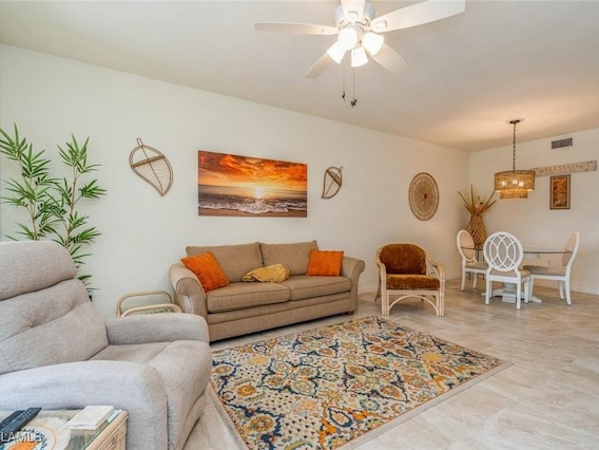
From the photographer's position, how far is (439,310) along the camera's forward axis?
11.6ft

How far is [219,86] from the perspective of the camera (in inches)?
131

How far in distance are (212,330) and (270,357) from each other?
633mm

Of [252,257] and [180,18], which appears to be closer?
[180,18]

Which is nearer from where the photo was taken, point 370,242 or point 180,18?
point 180,18

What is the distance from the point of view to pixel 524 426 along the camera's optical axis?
159 centimetres

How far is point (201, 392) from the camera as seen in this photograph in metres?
1.60

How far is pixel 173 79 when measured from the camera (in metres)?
3.19

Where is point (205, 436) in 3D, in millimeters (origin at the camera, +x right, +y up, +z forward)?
(-512, -1153, 1580)

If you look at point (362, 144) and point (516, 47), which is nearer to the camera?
point (516, 47)

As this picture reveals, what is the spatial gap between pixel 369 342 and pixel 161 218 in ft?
8.45

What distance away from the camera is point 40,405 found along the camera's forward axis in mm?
1074

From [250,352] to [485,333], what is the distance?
2.44 m

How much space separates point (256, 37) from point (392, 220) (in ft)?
12.2

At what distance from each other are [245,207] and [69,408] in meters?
2.80

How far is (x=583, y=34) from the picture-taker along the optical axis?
2.25 meters

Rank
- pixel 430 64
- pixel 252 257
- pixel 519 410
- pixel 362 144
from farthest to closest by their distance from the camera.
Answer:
1. pixel 362 144
2. pixel 252 257
3. pixel 430 64
4. pixel 519 410

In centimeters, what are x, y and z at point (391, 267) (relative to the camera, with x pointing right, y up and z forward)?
(133, -61, 409)

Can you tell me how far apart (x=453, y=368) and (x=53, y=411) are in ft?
8.14

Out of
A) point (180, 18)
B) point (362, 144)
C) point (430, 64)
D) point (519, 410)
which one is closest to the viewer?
point (519, 410)

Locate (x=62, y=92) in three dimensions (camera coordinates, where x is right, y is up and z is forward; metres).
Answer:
(-2.26, 1.26, 2.81)

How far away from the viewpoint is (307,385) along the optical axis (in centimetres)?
205

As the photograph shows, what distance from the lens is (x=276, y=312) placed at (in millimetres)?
3043
